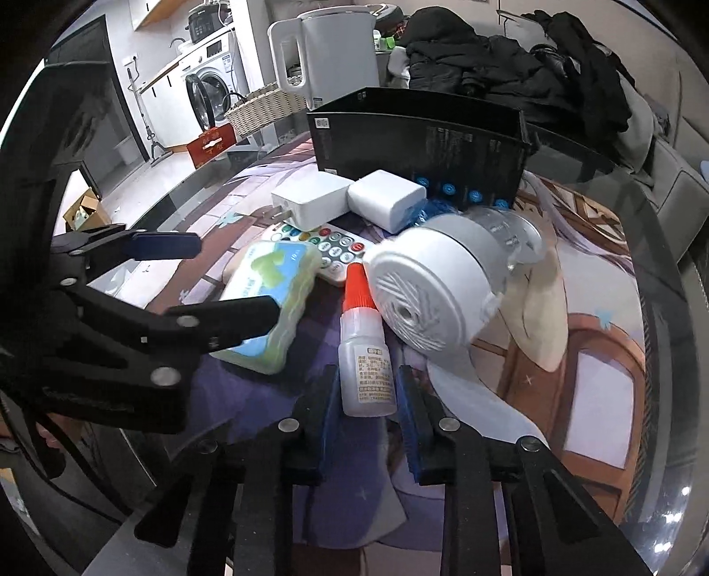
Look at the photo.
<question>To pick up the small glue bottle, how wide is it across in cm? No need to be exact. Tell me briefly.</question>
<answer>Something like 2 cm.</answer>
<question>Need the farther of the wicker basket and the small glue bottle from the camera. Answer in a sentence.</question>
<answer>I think the wicker basket.</answer>
